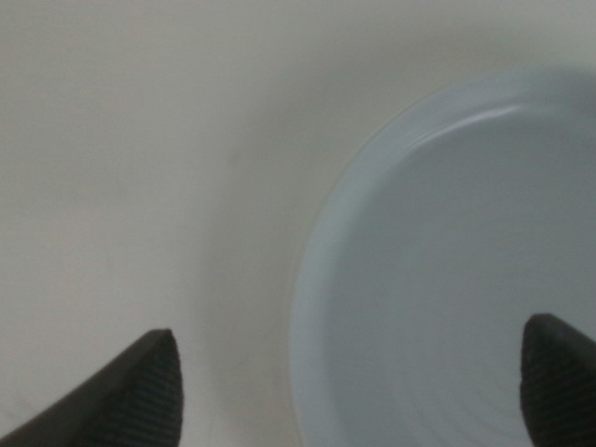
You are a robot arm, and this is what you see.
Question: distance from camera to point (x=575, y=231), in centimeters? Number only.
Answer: 22.0

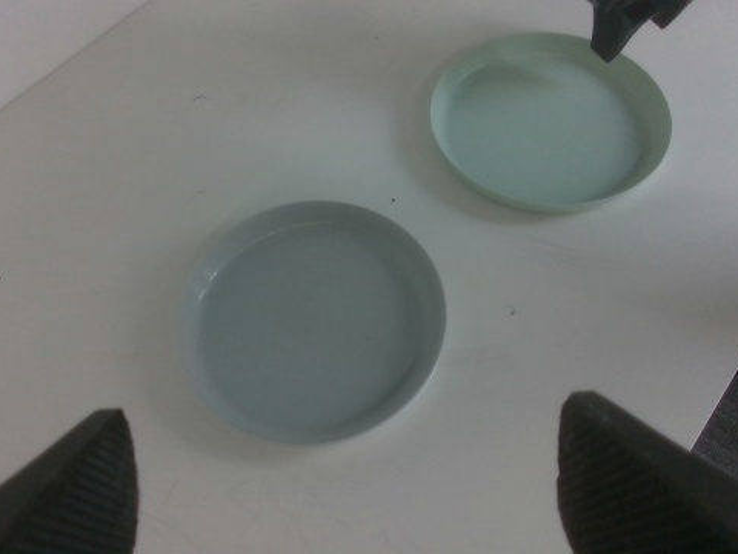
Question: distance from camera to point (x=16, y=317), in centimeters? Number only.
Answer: 51.4

